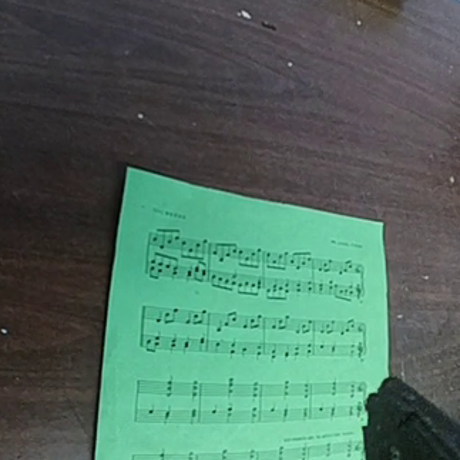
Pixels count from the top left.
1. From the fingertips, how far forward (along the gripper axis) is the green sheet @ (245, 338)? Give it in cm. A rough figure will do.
Approximately 15 centimetres.
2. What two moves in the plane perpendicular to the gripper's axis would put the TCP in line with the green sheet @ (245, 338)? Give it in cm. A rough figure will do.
Go 5 centimetres to the right and 13 centimetres down.
